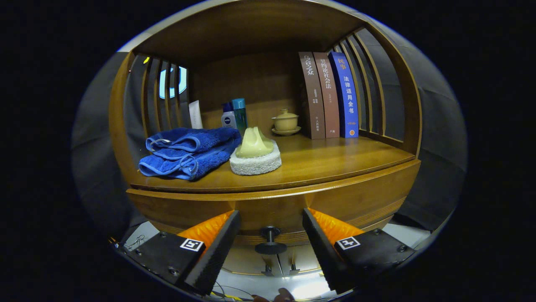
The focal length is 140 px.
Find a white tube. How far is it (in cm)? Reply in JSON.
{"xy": [195, 114], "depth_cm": 36.5}
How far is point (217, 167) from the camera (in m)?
0.212
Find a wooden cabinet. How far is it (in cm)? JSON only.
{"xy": [274, 182], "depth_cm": 14.8}
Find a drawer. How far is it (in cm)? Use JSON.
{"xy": [335, 201], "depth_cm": 12.9}
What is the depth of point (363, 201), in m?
0.130
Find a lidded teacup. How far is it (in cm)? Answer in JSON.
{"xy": [286, 122], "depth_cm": 36.5}
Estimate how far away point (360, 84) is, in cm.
25.0
